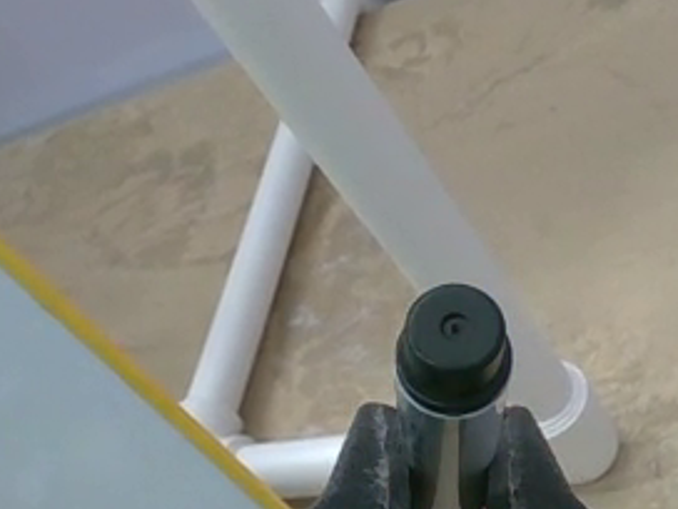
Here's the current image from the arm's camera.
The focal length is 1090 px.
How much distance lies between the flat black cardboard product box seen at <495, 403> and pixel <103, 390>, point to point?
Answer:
Not in view
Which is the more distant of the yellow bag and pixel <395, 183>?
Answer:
Yellow bag not visible
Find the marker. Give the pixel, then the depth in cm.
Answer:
<452, 363>, 9.7 centimeters
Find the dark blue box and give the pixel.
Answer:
Not in view
